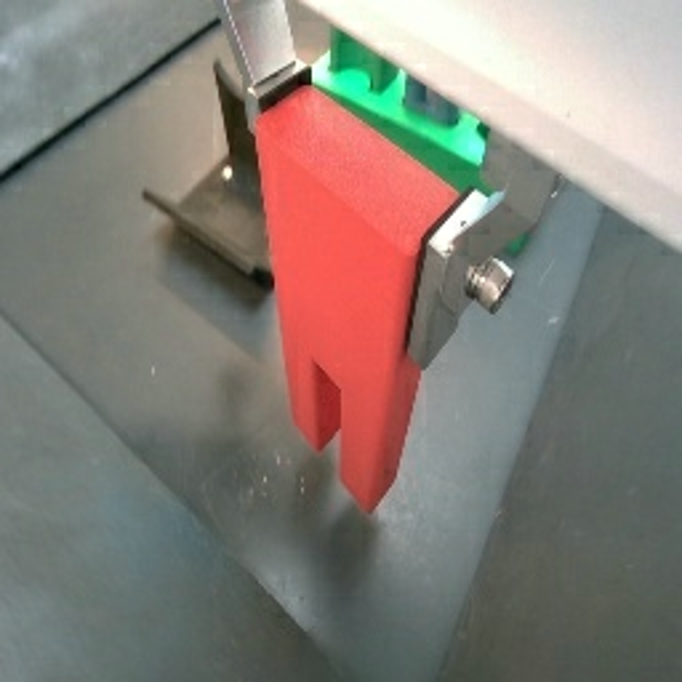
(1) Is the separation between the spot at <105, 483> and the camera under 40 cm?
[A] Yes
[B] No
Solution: A
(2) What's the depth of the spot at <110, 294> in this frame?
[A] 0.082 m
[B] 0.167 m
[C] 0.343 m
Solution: C
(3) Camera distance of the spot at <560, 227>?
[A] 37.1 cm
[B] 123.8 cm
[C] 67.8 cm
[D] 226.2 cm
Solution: A
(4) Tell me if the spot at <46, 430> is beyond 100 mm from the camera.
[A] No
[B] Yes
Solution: B
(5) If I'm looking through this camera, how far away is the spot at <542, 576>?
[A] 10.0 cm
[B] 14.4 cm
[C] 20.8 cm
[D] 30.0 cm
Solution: C
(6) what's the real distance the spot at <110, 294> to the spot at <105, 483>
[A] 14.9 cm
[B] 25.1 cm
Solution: A
